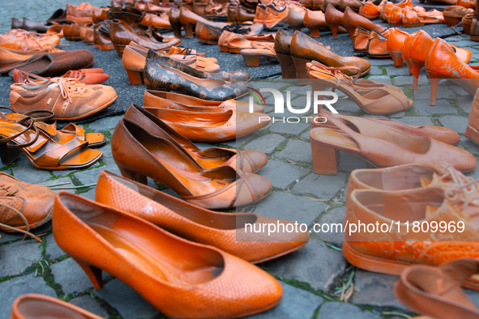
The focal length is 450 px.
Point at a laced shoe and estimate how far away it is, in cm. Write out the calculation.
Position in the image: (62, 98)
Opposite edges: (10, 96), (116, 99)
Span in the image = √((116 − 10)² + (99 − 96)²) = 106 px
Real span ≈ 23.9 cm
Distance from the camera = focal length × real span ÷ span in the image = 450 × 23.9 ÷ 106 = 101.5 cm
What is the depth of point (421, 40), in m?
0.966
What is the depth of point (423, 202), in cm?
58.3
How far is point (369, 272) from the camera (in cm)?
57.7
